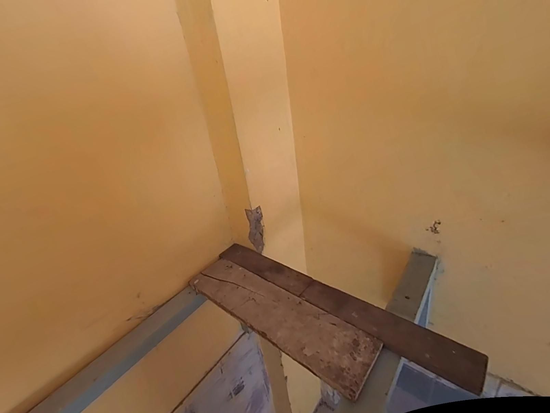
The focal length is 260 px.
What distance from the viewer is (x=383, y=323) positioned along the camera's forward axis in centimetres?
52.6

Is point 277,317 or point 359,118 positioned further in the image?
point 359,118

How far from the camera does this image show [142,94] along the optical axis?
59.1cm

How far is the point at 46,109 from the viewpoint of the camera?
1.501 ft

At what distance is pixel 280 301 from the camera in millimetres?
611

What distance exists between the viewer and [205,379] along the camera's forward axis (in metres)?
0.849

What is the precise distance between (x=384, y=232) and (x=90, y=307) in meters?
0.759

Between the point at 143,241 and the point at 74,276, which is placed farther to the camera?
the point at 143,241

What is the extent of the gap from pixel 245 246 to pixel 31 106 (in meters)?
0.574

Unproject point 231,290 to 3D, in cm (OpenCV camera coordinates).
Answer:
(-11.0, 21.2, 66.1)

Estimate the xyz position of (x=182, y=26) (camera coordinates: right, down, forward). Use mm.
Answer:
(-215, -420, 610)

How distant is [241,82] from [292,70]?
18.8 centimetres

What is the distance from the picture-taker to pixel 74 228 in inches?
20.51

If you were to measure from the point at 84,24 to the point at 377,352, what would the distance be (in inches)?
31.92

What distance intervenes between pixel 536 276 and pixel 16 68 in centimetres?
109.4

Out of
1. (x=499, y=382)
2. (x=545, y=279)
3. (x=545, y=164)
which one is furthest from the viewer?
(x=499, y=382)

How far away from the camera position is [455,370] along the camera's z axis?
438 millimetres

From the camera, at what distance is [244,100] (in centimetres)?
65.1

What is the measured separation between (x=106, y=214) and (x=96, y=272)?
0.406 ft

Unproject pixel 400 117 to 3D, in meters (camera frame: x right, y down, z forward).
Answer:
(0.310, -0.220, 0.648)

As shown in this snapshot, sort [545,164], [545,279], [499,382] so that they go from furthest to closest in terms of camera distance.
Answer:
[499,382], [545,279], [545,164]

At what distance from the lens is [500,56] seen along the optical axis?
505 mm

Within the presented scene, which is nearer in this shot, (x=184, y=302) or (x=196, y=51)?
(x=196, y=51)
